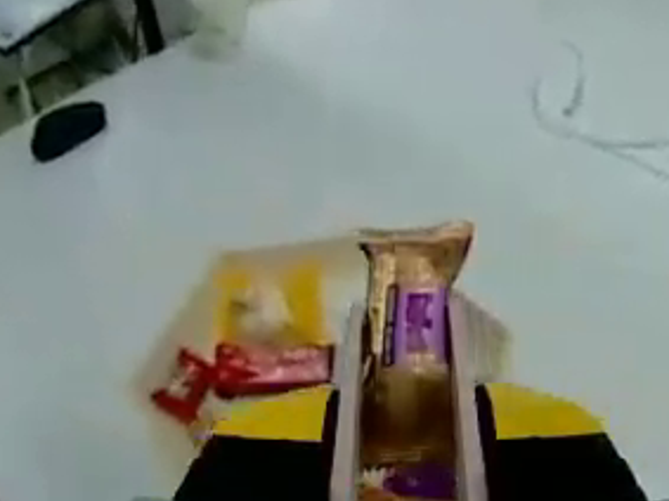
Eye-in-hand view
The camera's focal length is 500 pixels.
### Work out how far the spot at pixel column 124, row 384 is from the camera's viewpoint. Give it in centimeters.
About 30.8 cm

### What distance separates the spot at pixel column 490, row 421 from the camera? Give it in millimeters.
About 91 mm

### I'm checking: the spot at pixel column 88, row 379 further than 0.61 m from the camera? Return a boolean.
False

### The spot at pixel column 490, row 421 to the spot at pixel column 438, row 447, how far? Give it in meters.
About 0.028 m

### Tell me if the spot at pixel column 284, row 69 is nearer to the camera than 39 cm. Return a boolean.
False

